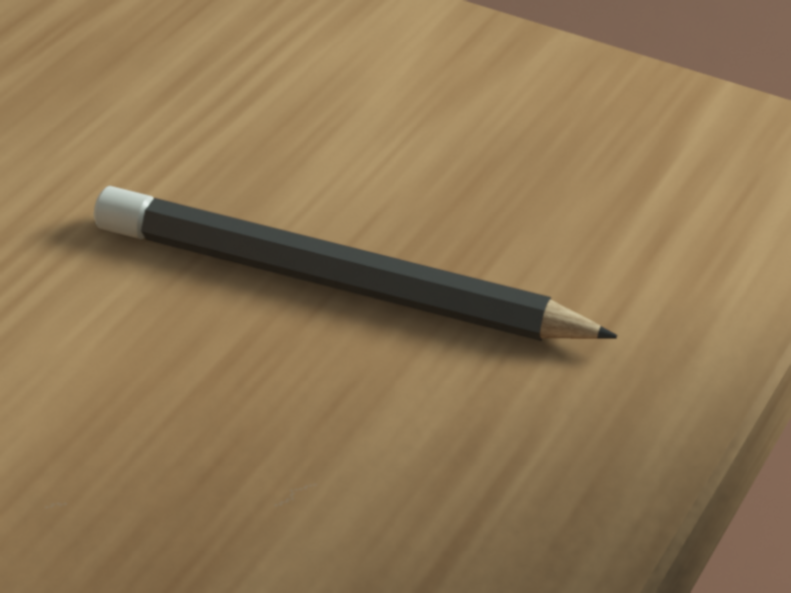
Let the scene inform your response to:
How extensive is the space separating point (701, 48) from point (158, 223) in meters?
1.384

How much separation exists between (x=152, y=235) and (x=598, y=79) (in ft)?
0.438

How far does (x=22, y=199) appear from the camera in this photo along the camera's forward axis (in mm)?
485

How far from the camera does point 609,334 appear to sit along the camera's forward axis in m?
0.446

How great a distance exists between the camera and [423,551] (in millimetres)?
401

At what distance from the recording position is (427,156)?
0.505 metres

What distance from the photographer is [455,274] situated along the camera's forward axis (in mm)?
454

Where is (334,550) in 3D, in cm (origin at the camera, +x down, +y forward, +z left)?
(4.9, 40.1, 1.2)

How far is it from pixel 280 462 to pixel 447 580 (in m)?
0.046

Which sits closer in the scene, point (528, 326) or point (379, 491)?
point (379, 491)

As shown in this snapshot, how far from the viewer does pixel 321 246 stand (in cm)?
46.0

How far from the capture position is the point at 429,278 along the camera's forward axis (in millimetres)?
453

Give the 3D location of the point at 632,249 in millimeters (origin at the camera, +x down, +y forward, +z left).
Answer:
(-11, 480, -55)

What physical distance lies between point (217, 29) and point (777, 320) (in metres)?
0.175

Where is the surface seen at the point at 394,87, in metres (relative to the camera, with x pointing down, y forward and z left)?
(-0.054, 0.529, 0.000)

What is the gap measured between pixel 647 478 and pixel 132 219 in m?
0.133

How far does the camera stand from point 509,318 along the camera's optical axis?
44.8 centimetres

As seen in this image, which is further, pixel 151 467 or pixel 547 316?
pixel 547 316

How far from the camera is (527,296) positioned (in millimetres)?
449
